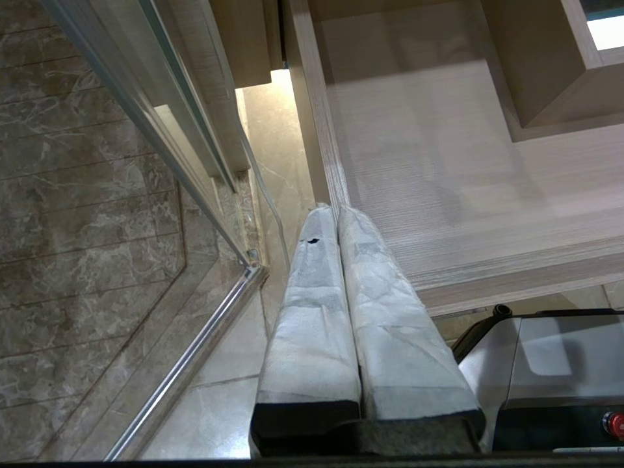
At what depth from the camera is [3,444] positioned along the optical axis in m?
0.605

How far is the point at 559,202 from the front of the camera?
50.3cm

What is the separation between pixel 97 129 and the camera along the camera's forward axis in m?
0.778

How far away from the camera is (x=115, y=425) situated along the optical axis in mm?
616

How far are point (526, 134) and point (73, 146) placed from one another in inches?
29.53

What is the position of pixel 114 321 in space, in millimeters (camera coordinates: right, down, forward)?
(-328, 144, 666)

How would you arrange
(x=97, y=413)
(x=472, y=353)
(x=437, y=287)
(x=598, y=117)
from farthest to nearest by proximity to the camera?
(x=97, y=413), (x=598, y=117), (x=472, y=353), (x=437, y=287)

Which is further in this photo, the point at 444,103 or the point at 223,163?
the point at 223,163

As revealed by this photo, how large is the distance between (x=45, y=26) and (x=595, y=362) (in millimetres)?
1000

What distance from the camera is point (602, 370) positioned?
1.529 feet

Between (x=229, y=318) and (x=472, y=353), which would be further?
(x=229, y=318)

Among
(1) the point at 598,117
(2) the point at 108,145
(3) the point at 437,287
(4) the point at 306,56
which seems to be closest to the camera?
(3) the point at 437,287

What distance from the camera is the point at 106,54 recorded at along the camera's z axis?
7.63 inches

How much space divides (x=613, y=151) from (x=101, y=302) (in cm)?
76.4

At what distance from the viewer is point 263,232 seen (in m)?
0.740

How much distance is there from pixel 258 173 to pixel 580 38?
1.686 ft

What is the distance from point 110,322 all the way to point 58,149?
349 mm

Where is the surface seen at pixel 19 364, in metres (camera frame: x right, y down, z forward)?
(-0.469, 0.209, 0.639)

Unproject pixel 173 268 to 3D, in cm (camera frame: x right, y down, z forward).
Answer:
(-24.2, 6.0, 70.6)

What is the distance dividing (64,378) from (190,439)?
220 mm

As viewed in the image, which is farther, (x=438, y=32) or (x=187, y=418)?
(x=187, y=418)

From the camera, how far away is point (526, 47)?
48.5 centimetres

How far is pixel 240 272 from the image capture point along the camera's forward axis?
0.691 meters
